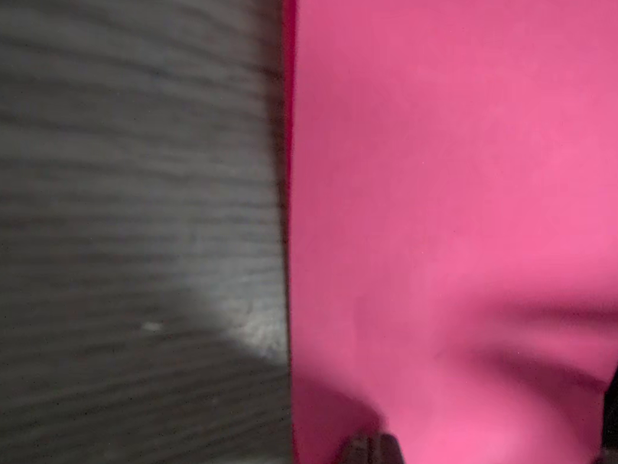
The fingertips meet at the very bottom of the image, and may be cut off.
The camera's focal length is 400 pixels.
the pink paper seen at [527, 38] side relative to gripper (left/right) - Right
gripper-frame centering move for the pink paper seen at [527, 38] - 27 millimeters to the right, then 86 millimeters up
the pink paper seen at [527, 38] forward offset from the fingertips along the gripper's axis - 8 millimeters
